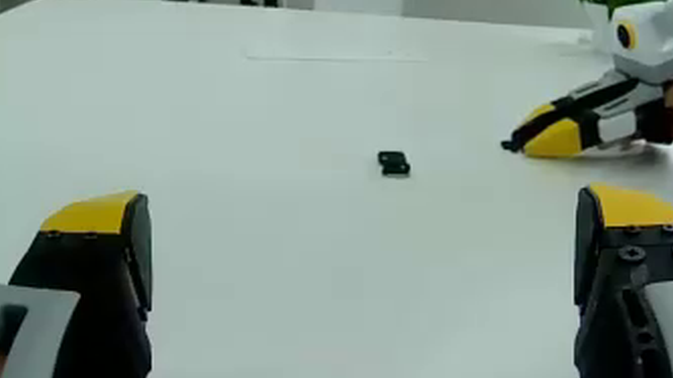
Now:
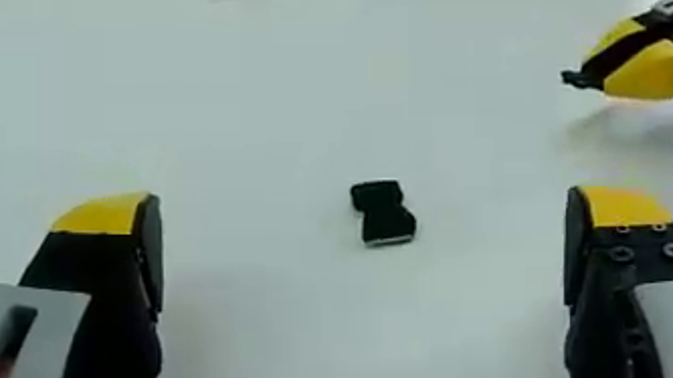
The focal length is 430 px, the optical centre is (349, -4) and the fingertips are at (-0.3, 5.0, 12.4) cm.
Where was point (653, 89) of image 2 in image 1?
[561, 150]
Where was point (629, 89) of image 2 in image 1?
[543, 151]
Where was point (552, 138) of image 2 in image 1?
[515, 180]
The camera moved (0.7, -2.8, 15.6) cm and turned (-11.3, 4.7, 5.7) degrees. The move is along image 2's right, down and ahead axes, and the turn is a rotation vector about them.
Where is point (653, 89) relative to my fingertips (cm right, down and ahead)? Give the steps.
Match in image 1: (561, 150)
Lens distortion: too large to triangulate
Depth by eye ≈ 16.7 cm
Right of the camera ≈ 14.8 cm
Down from the camera ≈ 4.5 cm
From the fingertips = (right, down, depth) - fingertips = (14.8, 4.5, 16.7) - (-0.3, 5.0, 12.4) = (15.1, -0.5, 4.3) cm
If I closed now, would that point be between the fingertips? no
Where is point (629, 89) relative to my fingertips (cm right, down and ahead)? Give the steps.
Match in image 1: (543, 151)
Lens distortion: too large to triangulate
Depth by eye ≈ 17.7 cm
Right of the camera ≈ 13.9 cm
Down from the camera ≈ 4.6 cm
From the fingertips = (right, down, depth) - fingertips = (13.9, 4.6, 17.7) - (-0.3, 5.0, 12.4) = (14.2, -0.4, 5.3) cm
If I closed now, would that point be between the fingertips? no
